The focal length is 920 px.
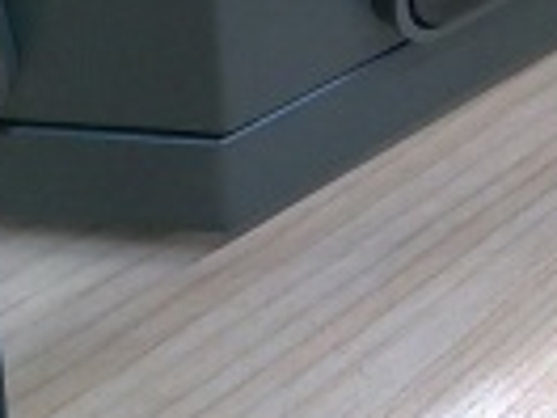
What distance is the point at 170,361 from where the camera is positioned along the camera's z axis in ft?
0.438

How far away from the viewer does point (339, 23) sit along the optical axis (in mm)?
128

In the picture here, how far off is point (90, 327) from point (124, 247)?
0.017 metres

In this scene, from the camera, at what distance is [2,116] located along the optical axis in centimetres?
12.7

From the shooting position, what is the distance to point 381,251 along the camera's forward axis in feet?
0.486

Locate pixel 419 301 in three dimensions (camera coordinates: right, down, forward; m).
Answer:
(0.022, 0.014, 0.141)

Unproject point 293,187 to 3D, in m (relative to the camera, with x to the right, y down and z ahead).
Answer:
(0.002, -0.003, 0.142)

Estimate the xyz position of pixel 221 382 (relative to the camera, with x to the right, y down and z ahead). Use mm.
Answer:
(-8, 25, 131)

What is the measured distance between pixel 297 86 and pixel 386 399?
0.046 m

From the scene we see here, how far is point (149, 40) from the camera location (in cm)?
11.6

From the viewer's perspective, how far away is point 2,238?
0.152 metres

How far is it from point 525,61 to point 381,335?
67 mm

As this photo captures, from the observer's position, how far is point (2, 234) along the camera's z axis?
152mm

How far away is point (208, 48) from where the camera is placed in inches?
4.55

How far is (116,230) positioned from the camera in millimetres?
153

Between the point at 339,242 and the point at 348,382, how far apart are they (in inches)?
1.07

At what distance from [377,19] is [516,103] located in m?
0.052
